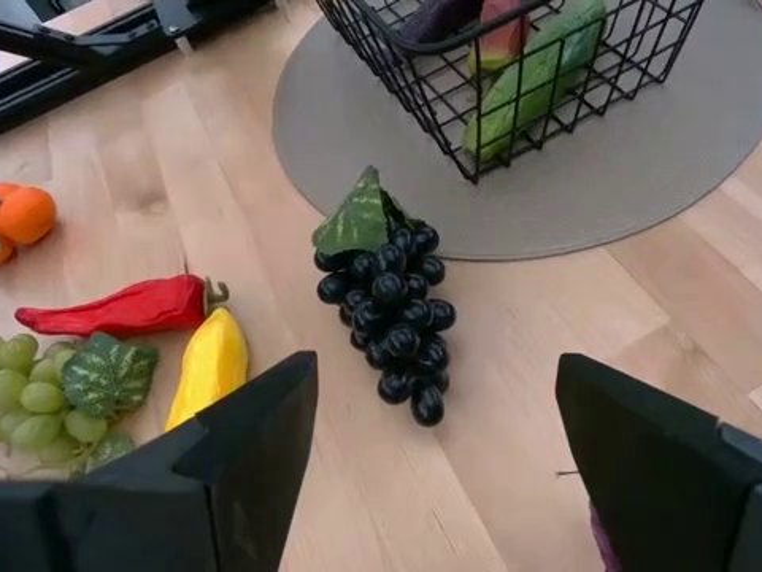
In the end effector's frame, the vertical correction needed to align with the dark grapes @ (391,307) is 4.5 centimetres down.
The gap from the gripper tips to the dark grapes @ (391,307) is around 14.7 centimetres.
